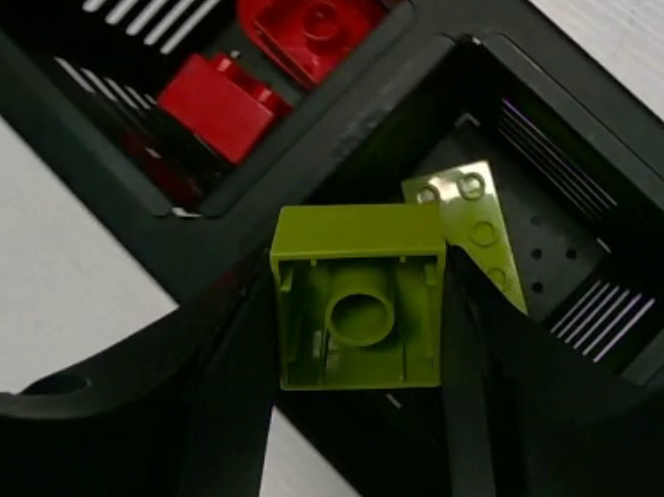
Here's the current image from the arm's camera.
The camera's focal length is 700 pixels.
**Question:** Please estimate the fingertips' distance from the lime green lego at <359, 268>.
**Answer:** 1.6 centimetres

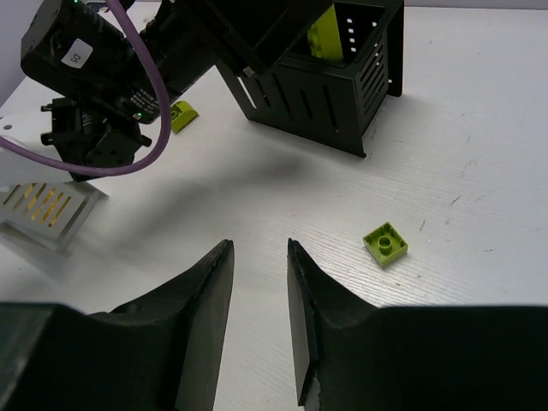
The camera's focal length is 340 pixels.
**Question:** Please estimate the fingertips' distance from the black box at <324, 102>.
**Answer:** 24.6 centimetres

